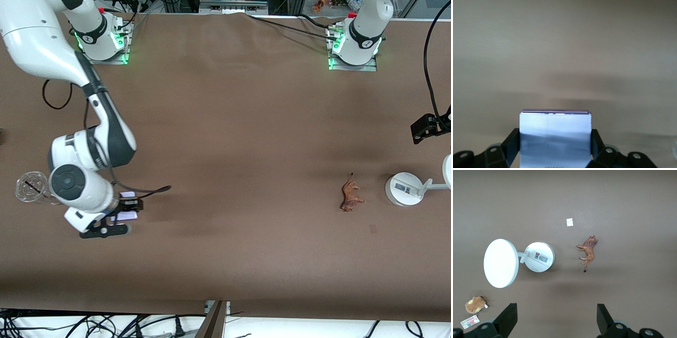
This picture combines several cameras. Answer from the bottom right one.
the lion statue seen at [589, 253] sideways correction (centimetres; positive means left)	-10
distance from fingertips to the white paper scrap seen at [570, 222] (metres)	0.42
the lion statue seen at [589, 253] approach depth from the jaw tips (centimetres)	36
